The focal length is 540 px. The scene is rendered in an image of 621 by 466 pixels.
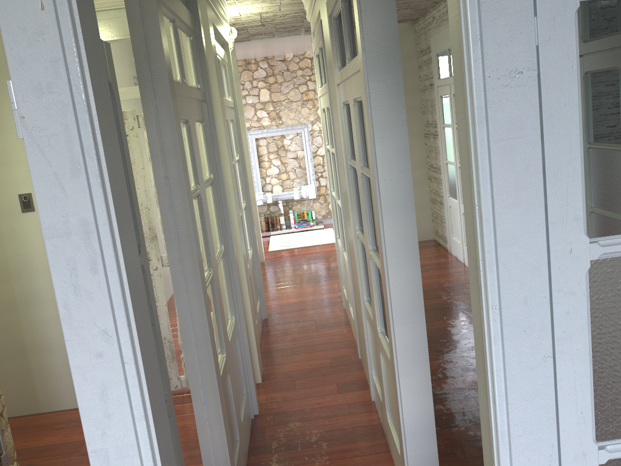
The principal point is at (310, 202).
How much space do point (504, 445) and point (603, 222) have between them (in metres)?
0.48

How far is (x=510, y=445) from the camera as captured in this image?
1064mm

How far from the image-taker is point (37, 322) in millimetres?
3890

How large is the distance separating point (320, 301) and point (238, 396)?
252 cm

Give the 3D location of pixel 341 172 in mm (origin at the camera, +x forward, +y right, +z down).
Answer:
(3838, 219, -217)

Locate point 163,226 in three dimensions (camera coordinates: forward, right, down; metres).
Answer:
(2.17, -0.60, 0.09)

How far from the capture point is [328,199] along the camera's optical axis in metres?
9.51

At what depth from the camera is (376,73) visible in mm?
2119

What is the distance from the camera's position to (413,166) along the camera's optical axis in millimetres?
7438

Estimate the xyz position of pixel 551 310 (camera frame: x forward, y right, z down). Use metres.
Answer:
(1.04, 0.47, 0.21)

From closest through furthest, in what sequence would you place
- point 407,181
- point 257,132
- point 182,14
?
point 407,181
point 182,14
point 257,132

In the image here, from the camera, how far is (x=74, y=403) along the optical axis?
400 cm

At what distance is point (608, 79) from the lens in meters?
0.99

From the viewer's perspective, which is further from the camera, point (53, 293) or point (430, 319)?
point (430, 319)

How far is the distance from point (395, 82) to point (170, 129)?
0.91 metres

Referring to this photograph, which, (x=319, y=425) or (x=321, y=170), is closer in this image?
(x=319, y=425)

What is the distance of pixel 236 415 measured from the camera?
292 centimetres

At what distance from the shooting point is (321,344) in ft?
15.0

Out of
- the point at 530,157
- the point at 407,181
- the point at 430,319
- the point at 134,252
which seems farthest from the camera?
the point at 430,319

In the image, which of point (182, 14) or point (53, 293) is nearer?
point (182, 14)

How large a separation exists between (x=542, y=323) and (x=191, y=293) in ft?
5.00

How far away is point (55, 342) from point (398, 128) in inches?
123

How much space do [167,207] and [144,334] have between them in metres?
1.15
